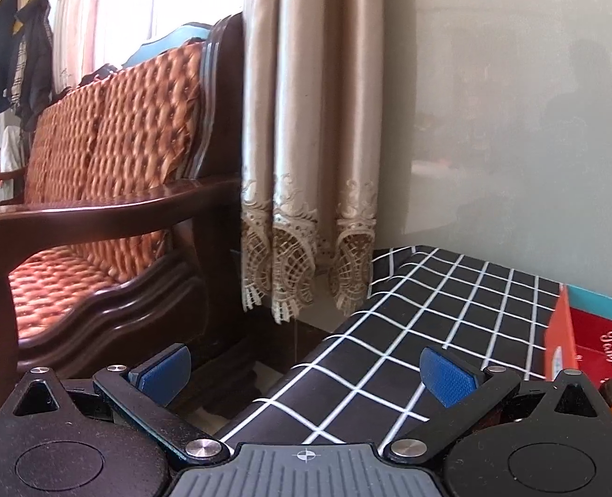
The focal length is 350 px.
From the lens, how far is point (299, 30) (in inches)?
16.06

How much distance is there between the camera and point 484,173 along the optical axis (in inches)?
18.40

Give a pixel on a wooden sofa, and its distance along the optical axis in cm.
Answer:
[96,220], 38.1 cm

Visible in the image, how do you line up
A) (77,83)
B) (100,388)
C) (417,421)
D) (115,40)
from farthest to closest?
(77,83), (115,40), (417,421), (100,388)

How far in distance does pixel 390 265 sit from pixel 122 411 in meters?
0.489

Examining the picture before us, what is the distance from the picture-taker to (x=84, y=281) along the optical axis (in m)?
0.685

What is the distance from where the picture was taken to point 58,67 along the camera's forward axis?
49.12 inches

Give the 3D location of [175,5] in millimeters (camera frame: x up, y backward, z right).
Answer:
(796, -879, -421)

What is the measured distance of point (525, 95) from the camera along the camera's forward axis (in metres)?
0.396

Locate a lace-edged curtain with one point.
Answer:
[307,173]

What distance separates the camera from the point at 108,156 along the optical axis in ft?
2.448

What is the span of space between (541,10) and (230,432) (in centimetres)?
62.2

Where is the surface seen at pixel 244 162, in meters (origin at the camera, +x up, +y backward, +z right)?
(0.127, -0.497, -0.090)

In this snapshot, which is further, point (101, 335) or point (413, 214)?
point (413, 214)

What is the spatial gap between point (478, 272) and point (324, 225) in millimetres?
241

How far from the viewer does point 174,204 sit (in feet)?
1.583

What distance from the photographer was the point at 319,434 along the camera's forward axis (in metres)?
0.189

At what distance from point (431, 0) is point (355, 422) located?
1.900 feet

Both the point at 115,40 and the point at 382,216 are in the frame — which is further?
the point at 115,40
